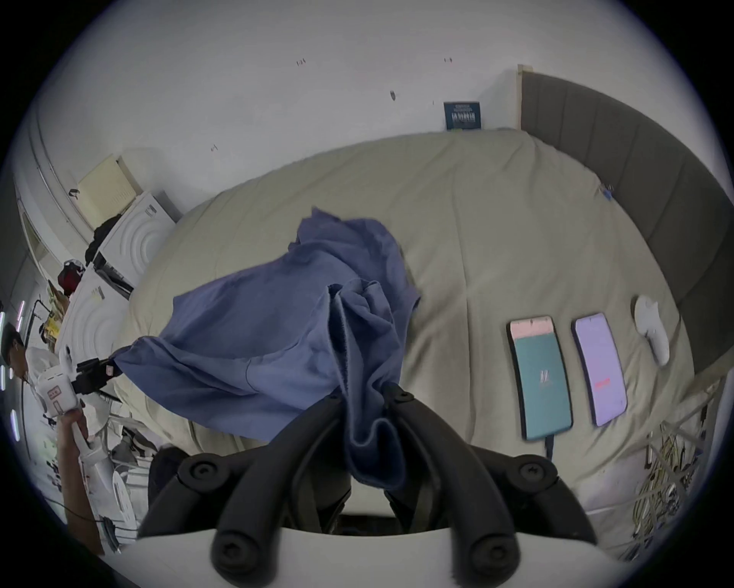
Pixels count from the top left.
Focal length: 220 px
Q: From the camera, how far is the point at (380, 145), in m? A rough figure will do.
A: Estimated at 0.71 m.
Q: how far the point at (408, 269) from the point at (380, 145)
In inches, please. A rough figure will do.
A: approx 26 in
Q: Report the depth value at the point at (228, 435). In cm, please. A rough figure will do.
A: The camera is 27 cm from the point at (228, 435).
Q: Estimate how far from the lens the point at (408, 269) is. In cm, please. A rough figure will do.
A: It's about 35 cm away.
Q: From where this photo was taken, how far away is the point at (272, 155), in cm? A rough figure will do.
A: Estimated at 92 cm.
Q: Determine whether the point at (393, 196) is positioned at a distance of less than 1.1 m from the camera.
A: Yes.
